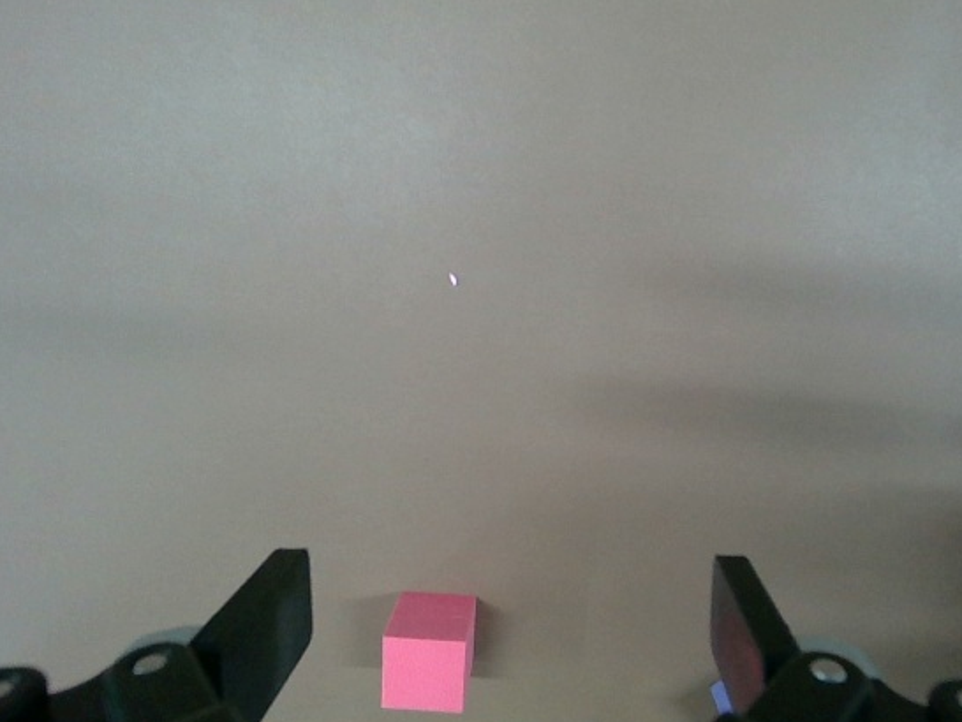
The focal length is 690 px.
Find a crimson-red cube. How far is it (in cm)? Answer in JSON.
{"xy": [429, 652], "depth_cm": 49.0}
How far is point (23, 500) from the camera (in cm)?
52.6
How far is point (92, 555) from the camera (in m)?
0.536
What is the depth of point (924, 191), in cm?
48.3
